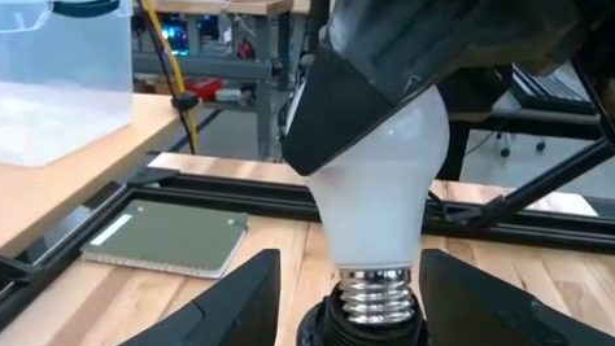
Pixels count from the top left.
In the gripper's frame, the bulb at [370, 185] sits relative to its pointing line, up or down, at 1.4 cm up.
The side-to-side move that centers the gripper on the bulb at [370, 185] is 0.6 cm right.
Ignoring sideways offset, the bulb at [370, 185] is ahead of the fingertips along the approach axis by 2.6 cm.
